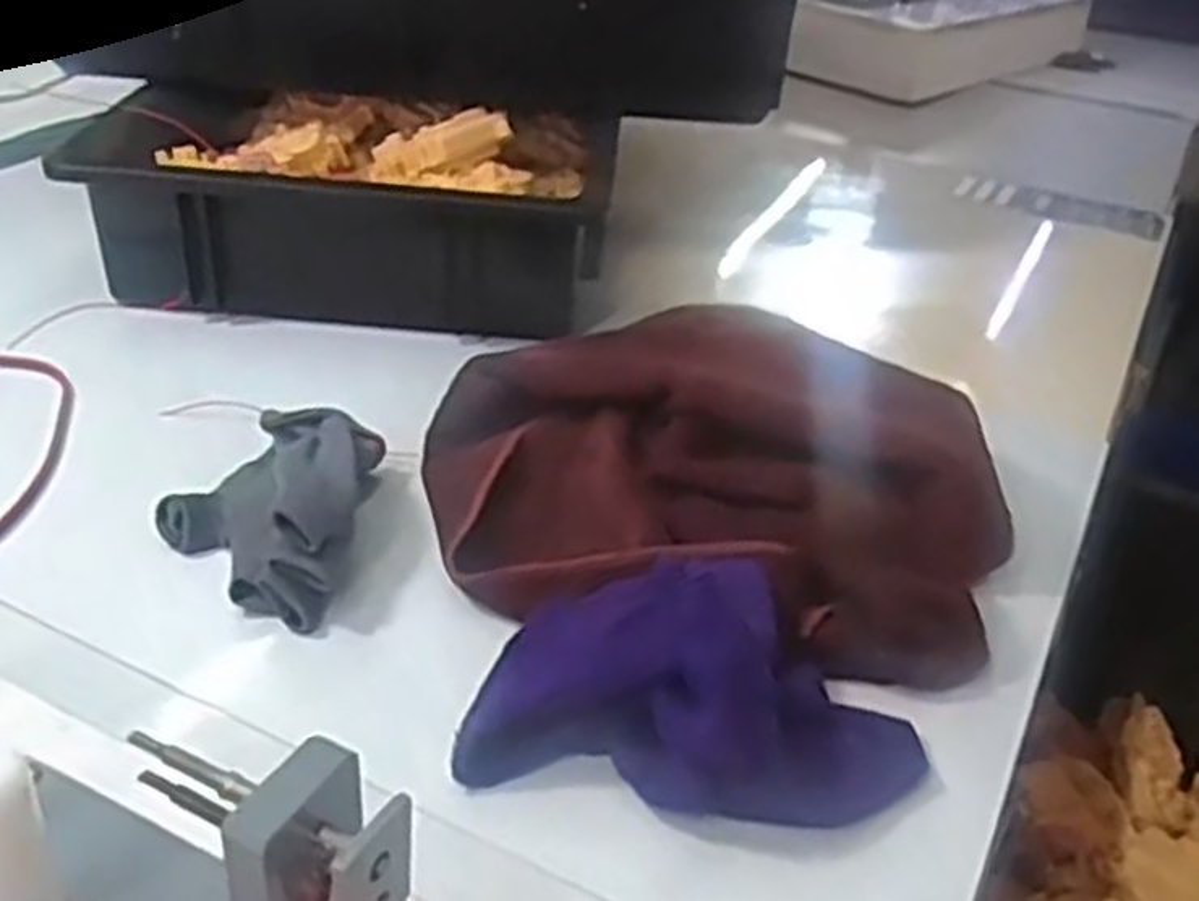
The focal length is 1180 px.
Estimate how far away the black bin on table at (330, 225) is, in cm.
74.9
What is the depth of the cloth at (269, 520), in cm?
51.0
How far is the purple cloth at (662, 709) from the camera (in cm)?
42.5
